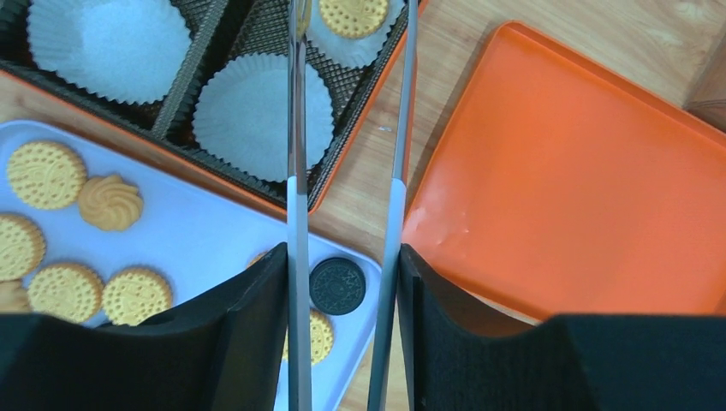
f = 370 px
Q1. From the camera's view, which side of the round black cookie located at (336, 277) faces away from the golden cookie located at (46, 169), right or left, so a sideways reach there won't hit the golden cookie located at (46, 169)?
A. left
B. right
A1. B

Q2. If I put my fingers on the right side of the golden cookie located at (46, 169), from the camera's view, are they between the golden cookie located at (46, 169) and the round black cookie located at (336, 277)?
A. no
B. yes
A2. B

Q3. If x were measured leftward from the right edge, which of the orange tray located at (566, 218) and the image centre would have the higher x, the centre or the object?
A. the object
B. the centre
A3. B

